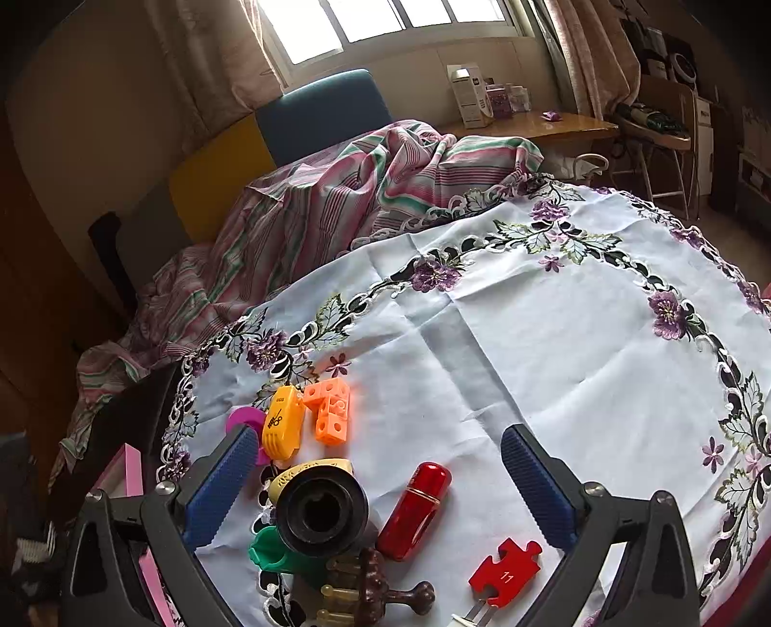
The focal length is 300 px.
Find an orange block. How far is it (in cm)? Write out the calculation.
Pixel: (314, 395)
Endpoints: (302, 398), (349, 389)
Span in the image = sqrt((349 - 302)^2 + (398 - 389)^2) = 48 px
True span: about 4.5 cm
Depth = focal length * true span / span in the image = 300 * 4.5 / 48 = 28.1 cm
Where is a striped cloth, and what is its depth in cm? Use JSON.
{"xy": [298, 216], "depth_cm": 51.7}
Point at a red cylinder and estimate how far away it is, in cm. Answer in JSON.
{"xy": [416, 510], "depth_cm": 16.6}
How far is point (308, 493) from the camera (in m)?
0.16
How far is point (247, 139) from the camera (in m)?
0.70
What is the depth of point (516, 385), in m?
0.22
